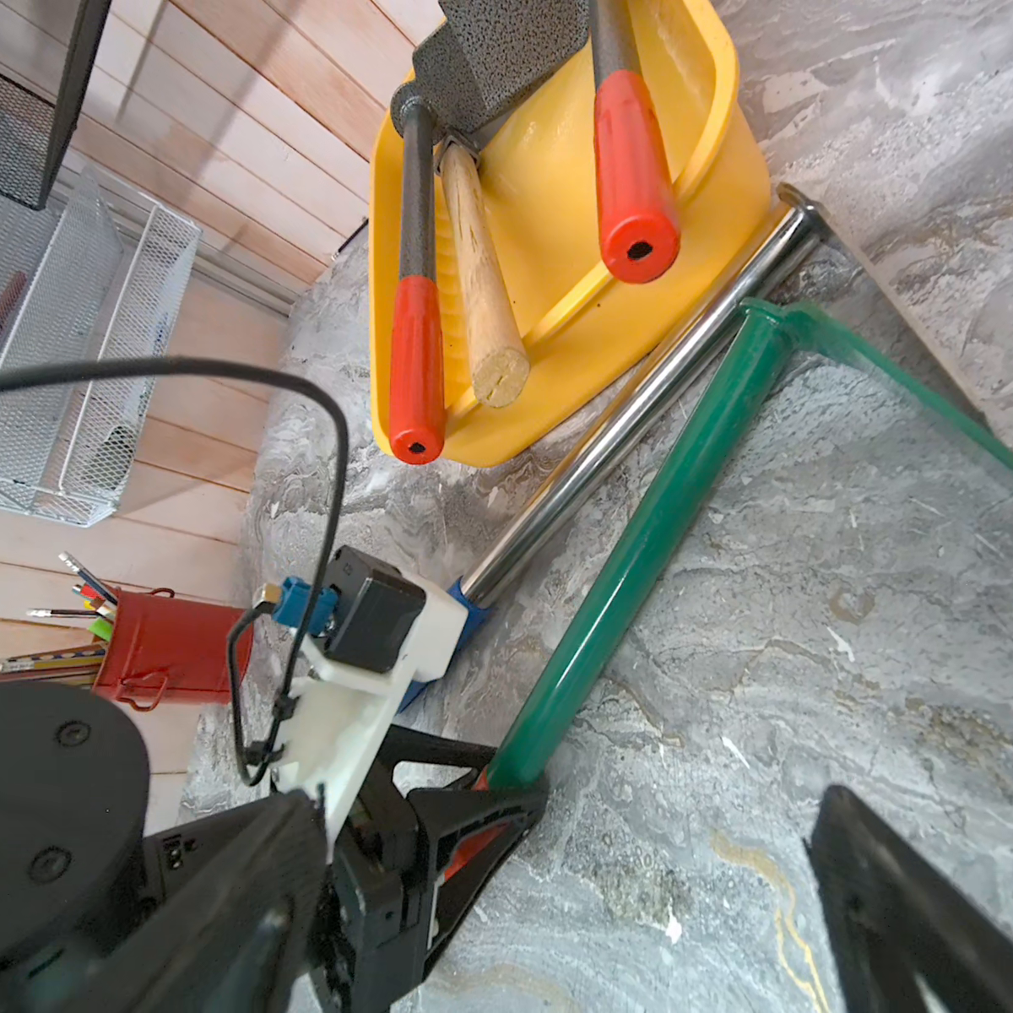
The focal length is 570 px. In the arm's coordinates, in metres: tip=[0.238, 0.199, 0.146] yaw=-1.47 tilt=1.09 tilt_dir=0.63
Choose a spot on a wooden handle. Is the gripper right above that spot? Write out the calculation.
Wooden handle: at (497, 360)
Going straight down, the gripper lands at: (867, 792)
Error right in the picture: about -0.078 m
Error up in the picture: about 0.146 m
Picture right, in the arm's axes = (cos(yaw), sin(yaw)) = (cos(-1.47), sin(-1.47)) = (0.101, -0.995)
Picture up, in the arm's axes = (-sin(yaw), cos(yaw)) = (0.995, 0.101)
Move = error right * picture right + error up * picture up = -0.078 * (0.101, -0.995) + 0.146 * (0.995, 0.101) = (0.137, 0.092) m
Goal = tip + move = (0.238, 0.199) + (0.137, 0.092) = (0.375, 0.291) m
Length of the move = sqrt(0.137^2 + 0.092^2) = 0.165 m
Lined up (within 0.02 m)? 0.165 >= 0.02, so no
